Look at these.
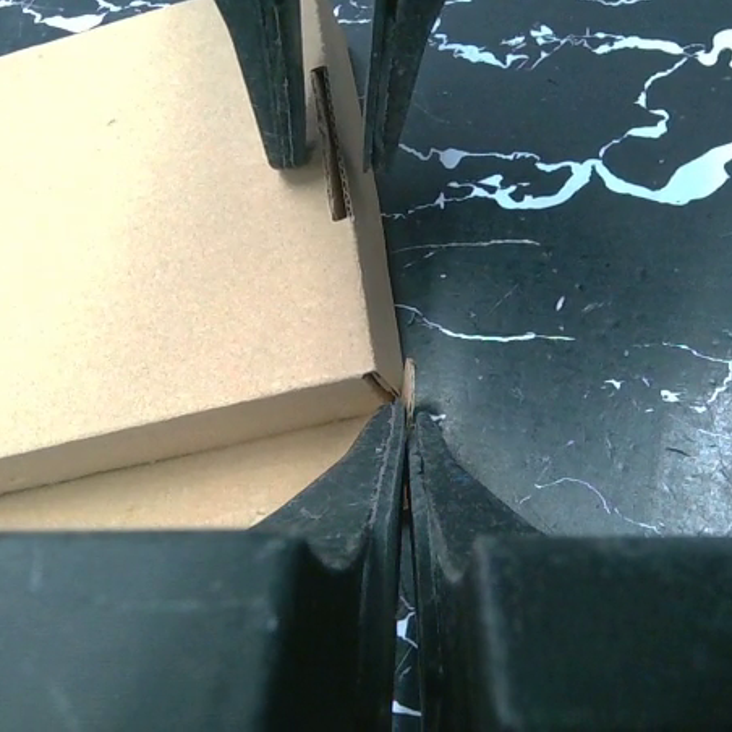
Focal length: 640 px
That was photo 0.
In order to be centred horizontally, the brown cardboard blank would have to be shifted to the right.
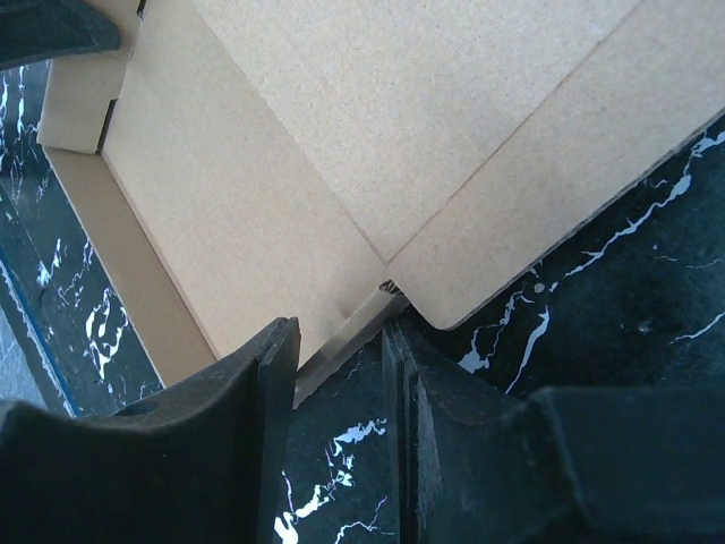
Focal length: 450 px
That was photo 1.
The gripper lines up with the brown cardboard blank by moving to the left.
